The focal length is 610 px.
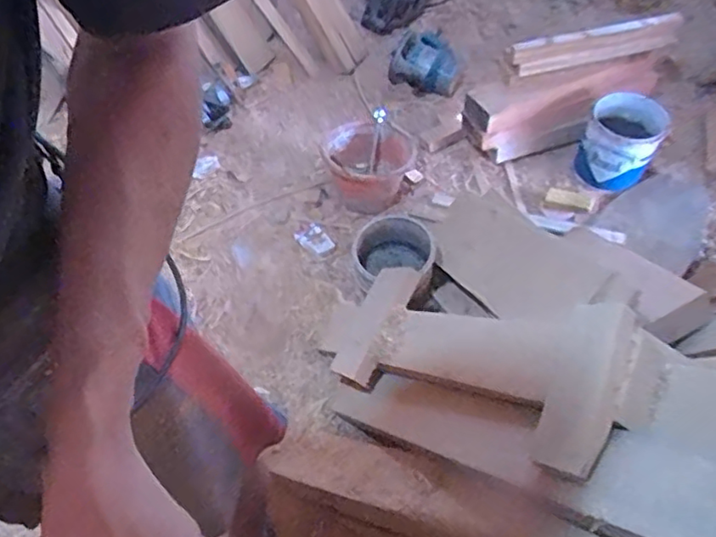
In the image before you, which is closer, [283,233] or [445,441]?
[445,441]

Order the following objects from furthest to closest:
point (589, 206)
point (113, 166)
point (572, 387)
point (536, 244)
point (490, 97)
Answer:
point (490, 97)
point (589, 206)
point (536, 244)
point (572, 387)
point (113, 166)

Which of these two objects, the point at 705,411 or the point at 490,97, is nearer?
the point at 705,411

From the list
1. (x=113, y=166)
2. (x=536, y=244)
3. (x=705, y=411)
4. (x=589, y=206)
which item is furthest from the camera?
(x=589, y=206)

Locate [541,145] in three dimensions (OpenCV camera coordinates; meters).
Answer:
(0.504, -0.338, 1.743)

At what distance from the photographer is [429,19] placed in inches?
88.19

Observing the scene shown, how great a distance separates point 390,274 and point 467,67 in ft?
3.209

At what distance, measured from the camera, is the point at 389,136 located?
66.33 inches

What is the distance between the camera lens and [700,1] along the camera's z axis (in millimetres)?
1858

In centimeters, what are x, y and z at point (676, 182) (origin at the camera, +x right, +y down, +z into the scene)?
(78.7, -21.2, 158.1)

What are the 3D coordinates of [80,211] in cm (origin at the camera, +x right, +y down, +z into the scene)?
(-16.3, -3.3, 35.0)

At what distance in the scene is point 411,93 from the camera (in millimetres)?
1942

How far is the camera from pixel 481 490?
0.878m

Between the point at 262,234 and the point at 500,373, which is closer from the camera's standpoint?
the point at 500,373

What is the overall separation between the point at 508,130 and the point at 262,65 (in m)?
0.800

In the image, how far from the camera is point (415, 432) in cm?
104.2

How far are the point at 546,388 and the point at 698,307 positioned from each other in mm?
401

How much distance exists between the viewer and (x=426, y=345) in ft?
3.578

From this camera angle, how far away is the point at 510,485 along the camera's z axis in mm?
840

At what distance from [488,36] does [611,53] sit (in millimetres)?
578

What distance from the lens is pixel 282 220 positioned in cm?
165.0

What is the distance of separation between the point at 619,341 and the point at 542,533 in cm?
26.7

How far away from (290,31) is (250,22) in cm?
12.8
